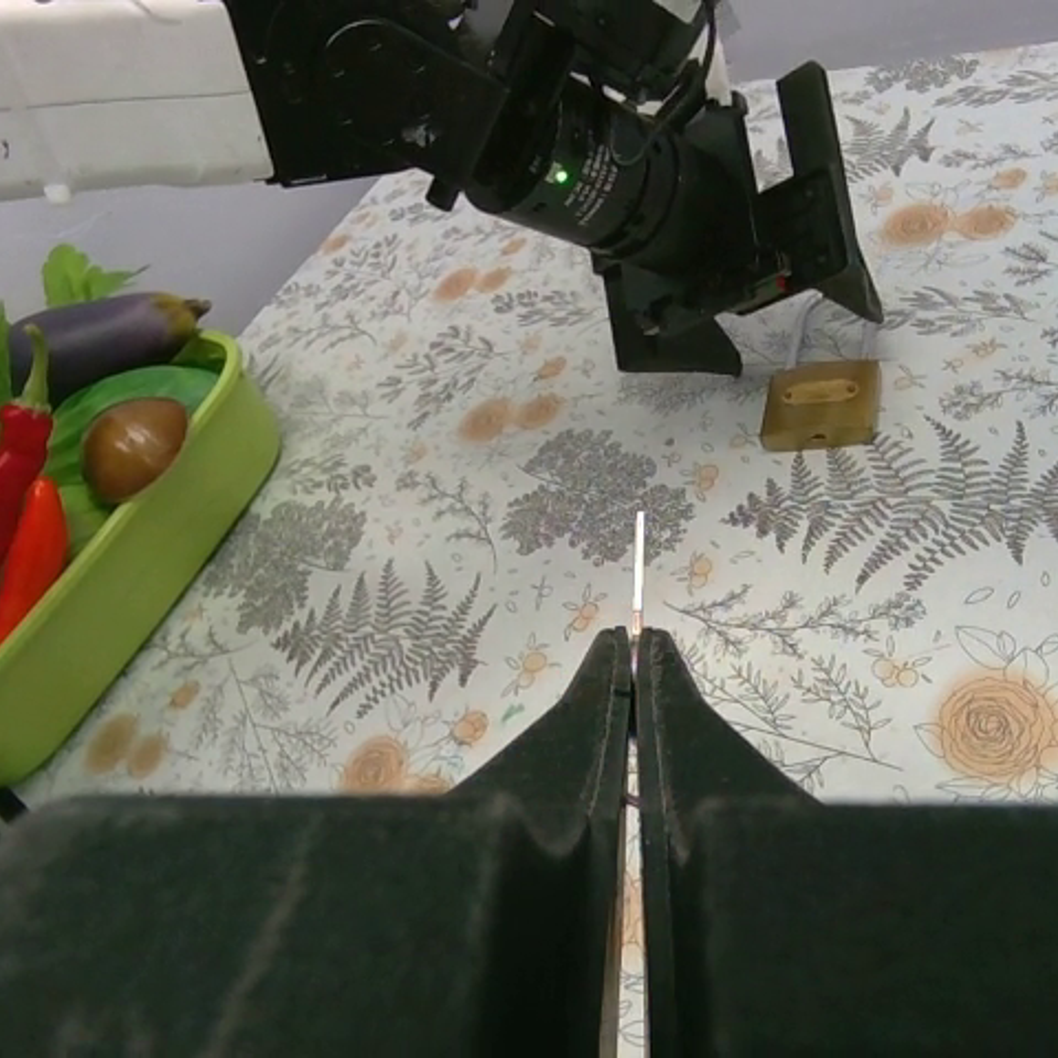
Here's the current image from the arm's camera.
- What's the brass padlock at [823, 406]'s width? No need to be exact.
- 0.06 m
